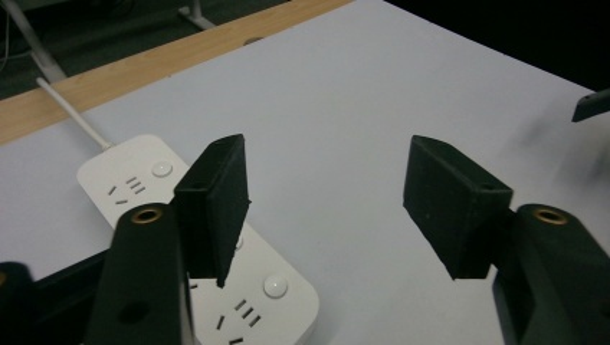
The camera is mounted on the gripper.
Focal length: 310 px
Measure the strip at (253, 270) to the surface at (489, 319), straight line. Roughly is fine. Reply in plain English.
The direct distance between the strip at (253, 270) and the surface at (489, 319) works out to 17 centimeters.
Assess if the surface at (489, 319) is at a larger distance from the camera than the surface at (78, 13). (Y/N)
N
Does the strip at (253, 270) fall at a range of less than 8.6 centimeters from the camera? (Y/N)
N
